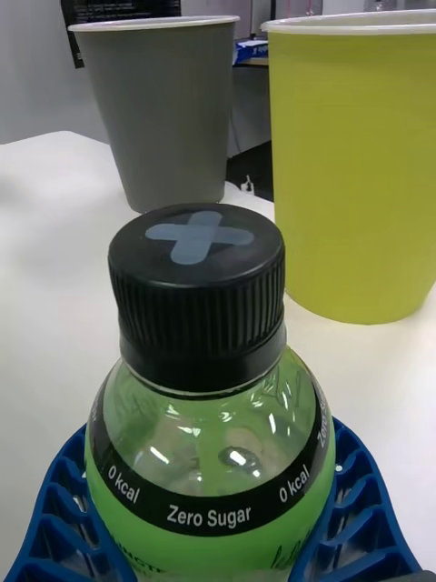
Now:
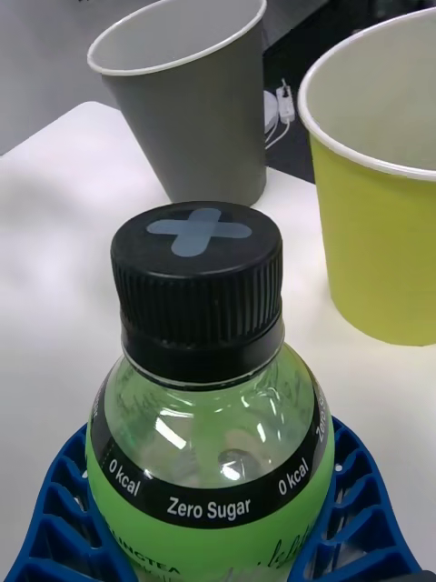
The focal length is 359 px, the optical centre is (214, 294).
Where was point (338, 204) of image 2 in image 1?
[294, 115]
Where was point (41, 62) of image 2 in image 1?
[27, 112]
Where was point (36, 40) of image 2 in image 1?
[28, 94]
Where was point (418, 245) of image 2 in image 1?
[371, 147]
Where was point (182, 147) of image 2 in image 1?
[147, 121]
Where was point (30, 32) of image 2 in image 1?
[24, 86]
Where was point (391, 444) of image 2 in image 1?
[340, 411]
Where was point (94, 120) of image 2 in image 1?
[66, 141]
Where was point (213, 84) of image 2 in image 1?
[186, 56]
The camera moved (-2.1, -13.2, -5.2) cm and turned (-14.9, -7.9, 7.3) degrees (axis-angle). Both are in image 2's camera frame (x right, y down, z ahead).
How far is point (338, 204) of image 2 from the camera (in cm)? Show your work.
Match in image 1: (294, 115)
Lens distortion: small
Corrected for the turn = (294, 115) rotated by (14.9, 7.9, -7.3) degrees = (334, -50)
Parallax in y = -50 - 204 = -254 px
Pixels from centre = -50 - 294 = -344 px
Depth = (focal length * move down - pixels from centre * move ahead) / parallax = (359 * (-13.2) - (-344) * (-5.2)) / (-254) = (-4738.8 - 1788.8) / (-254) = -6527.6 / (-254) = 25.7 cm
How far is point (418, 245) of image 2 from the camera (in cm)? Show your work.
Match in image 1: (371, 147)
Lens distortion: small
Corrected for the turn = (371, 147) rotated by (14.9, 7.9, -7.3) degrees = (437, -26)
Parallax in y = -26 - 245 = -271 px
Pixels from centre = -26 - 294 = -320 px
Depth = (focal length * move down - pixels from centre * move ahead) / parallax = (359 * (-13.2) - (-320) * (-5.2)) / (-271) = (-4738.8 - 1664) / (-271) = -6402.8 / (-271) = 23.6 cm
